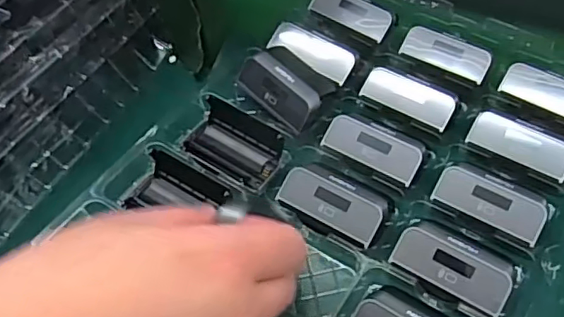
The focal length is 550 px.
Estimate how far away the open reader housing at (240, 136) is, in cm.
40.9
